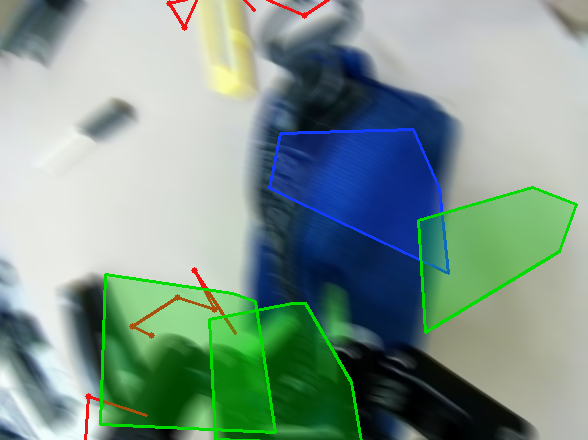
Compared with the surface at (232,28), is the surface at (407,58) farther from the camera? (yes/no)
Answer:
no
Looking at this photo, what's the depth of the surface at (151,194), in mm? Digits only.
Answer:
227
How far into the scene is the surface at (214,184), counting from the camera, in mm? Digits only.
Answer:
208
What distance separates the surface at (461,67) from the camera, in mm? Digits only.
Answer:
147
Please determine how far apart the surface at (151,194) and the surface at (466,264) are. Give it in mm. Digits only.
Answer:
211
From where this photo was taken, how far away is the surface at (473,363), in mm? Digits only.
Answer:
171
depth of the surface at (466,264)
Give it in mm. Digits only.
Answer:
165
